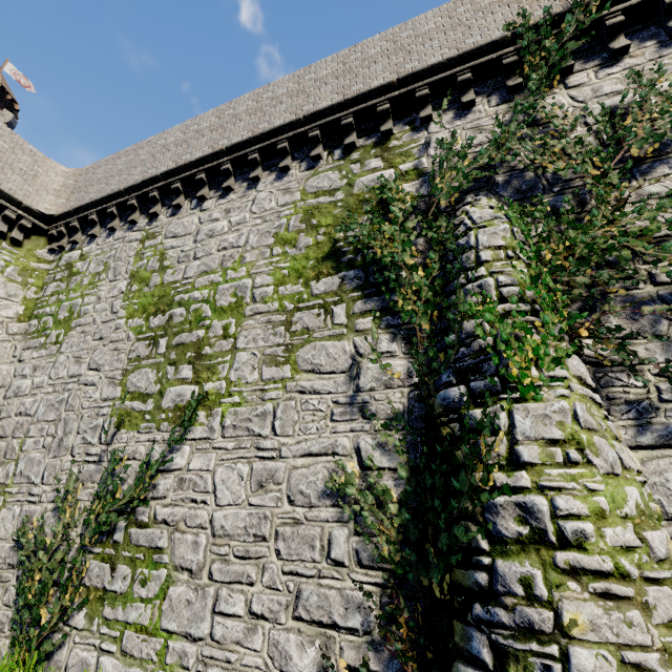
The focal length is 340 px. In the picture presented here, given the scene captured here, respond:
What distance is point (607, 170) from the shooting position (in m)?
5.93

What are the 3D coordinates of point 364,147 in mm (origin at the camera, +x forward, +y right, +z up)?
(8961, 770, 5027)

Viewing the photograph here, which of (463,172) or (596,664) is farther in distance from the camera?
(463,172)

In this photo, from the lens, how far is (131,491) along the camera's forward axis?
7223mm

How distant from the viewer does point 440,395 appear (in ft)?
17.6

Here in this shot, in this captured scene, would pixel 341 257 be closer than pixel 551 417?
No

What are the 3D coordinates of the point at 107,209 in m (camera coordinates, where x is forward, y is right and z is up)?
(12.27, -8.34, 4.62)

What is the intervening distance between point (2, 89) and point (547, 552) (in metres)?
72.7

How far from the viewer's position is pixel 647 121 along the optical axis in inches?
235

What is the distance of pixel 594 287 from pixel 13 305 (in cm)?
1724

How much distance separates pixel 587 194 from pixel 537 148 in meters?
1.32

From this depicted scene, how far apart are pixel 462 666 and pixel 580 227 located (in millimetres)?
6476

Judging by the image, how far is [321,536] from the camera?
18.6 feet

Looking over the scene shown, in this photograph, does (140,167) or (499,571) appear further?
(140,167)

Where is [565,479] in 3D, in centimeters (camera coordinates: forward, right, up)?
(393, 268, -168)

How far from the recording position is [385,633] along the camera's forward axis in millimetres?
4719

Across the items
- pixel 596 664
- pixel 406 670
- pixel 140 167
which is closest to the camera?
pixel 596 664

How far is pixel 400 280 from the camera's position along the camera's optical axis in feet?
22.0

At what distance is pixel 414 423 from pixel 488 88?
8211 mm

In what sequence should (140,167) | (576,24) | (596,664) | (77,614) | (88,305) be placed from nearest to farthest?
(596,664), (77,614), (576,24), (88,305), (140,167)

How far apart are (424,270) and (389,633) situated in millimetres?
5876

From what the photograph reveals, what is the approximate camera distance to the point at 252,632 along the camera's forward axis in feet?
18.1

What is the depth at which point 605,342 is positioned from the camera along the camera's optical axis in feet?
16.3
